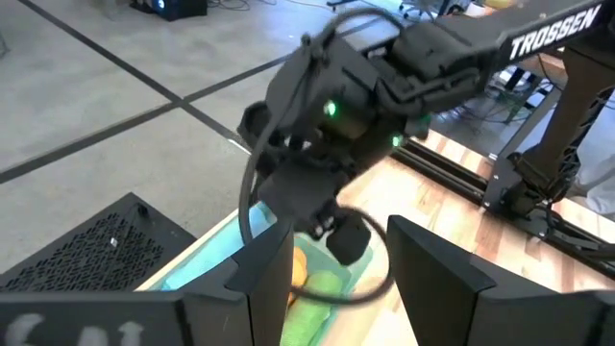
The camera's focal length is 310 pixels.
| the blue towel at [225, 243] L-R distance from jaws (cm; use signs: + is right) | -12.0 |
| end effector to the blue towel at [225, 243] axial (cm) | 24.8 |
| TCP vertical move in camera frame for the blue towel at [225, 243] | down |
